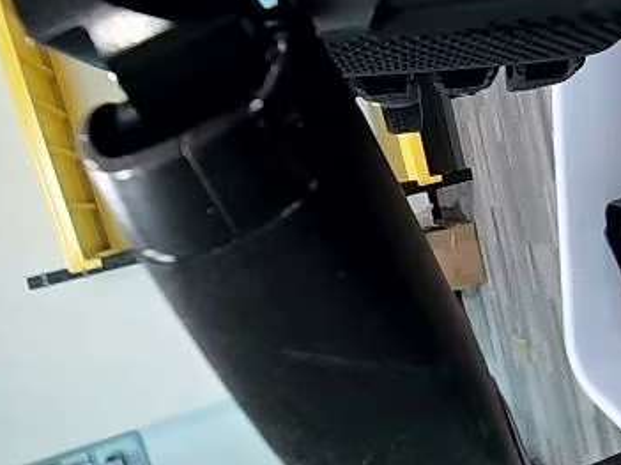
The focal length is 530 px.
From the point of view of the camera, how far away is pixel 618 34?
0.227ft

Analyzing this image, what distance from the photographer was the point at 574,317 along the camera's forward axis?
497 millimetres

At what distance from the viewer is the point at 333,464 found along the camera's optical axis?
2.81 inches

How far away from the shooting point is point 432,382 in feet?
0.219

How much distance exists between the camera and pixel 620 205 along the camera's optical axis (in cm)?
44.2

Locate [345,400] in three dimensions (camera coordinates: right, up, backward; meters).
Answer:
(0.005, -0.021, -0.067)

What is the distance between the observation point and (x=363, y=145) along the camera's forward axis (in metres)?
0.063

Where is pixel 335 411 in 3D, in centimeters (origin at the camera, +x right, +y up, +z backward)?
(0.3, -2.3, -6.8)

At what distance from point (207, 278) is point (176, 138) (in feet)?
0.051

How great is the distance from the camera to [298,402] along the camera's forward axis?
67 millimetres

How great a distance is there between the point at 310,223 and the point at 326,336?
1.4 centimetres

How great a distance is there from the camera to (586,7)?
58 millimetres

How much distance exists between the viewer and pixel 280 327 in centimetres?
6.3

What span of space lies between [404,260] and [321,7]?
3.1cm

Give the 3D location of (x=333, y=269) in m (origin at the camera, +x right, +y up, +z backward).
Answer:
(0.003, -0.004, -0.061)
